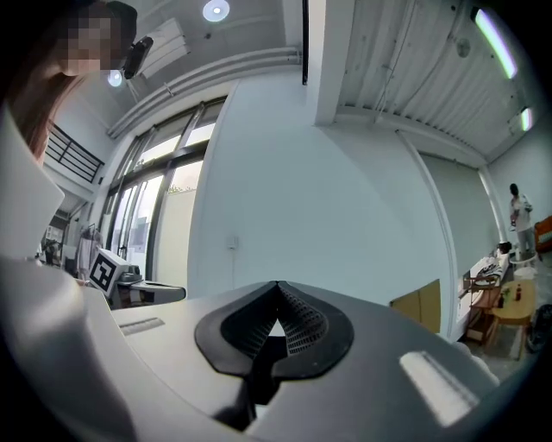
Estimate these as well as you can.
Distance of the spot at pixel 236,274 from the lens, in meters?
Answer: 0.84 metres, roughly.
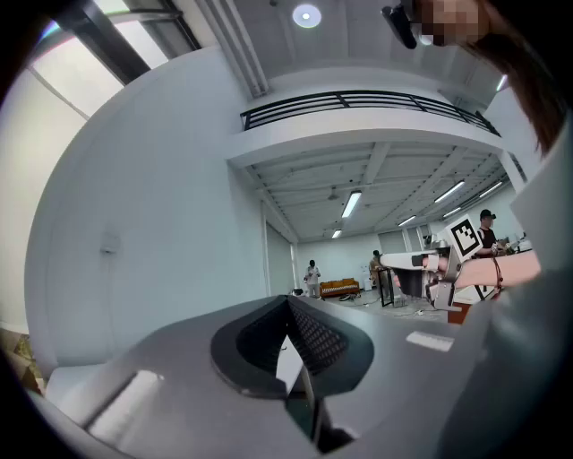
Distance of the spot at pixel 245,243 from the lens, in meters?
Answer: 1.69 metres, roughly.
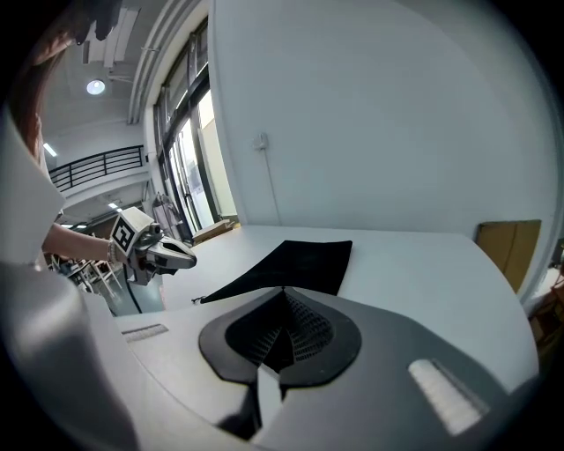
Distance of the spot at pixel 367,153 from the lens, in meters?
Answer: 0.46 metres, roughly.
